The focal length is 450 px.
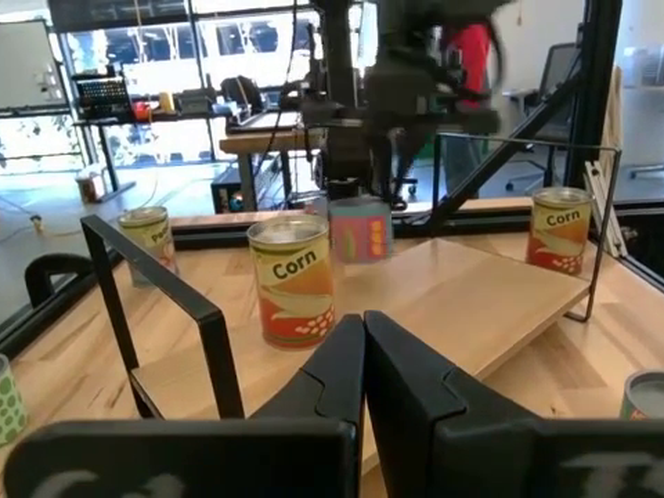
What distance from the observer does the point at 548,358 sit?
0.416 meters

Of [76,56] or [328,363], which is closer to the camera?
[328,363]

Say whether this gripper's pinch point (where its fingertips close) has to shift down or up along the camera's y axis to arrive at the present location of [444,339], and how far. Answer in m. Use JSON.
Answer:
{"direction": "down", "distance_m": 0.056}

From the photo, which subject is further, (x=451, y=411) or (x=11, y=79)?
(x=11, y=79)

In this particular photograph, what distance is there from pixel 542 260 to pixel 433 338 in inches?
9.71

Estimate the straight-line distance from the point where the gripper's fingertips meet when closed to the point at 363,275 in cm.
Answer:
39.7

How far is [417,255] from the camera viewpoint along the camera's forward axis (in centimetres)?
54.4

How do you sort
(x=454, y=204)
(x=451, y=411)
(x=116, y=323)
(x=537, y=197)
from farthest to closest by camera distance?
1. (x=454, y=204)
2. (x=537, y=197)
3. (x=116, y=323)
4. (x=451, y=411)

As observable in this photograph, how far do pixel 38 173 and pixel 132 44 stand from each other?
1482mm

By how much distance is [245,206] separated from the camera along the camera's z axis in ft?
6.954

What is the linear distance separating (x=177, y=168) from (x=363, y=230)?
161.31 inches

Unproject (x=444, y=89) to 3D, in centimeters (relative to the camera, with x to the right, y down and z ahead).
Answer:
(9.7, -13.8, 39.0)

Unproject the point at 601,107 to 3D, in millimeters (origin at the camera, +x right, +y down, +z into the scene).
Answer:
(365, -193, 618)

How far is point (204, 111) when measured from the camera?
347.0 cm

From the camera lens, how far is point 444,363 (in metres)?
0.077

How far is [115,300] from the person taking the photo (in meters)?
0.341

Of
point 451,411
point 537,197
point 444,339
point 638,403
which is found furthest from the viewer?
point 537,197

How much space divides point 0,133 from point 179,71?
1665 mm

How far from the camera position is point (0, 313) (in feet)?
7.404

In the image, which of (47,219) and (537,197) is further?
(47,219)

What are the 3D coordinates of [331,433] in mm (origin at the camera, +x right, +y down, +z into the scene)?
(0, 15, 35)

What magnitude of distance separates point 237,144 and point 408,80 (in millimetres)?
1600

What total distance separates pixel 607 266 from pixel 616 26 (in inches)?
12.32

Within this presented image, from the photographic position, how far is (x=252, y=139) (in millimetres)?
1877

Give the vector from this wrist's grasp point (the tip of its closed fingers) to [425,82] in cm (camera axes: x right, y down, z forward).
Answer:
(6.9, -15.6, 25.9)

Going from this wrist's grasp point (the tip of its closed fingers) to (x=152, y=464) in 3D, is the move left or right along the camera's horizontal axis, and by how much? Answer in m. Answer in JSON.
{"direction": "left", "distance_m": 0.021}

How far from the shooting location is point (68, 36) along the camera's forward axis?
3465mm
